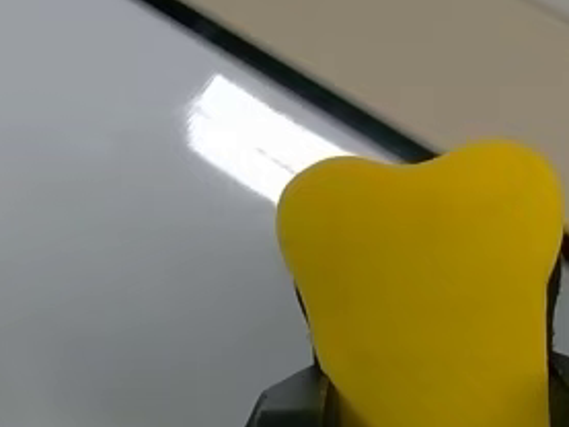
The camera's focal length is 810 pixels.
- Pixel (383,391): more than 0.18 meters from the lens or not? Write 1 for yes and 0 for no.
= 0
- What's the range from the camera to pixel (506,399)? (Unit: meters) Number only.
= 0.089
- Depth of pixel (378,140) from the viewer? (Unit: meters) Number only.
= 0.149
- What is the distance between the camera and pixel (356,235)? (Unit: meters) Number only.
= 0.098
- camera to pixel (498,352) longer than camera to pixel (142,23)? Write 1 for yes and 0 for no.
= 0
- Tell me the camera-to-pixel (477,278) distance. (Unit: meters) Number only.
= 0.094
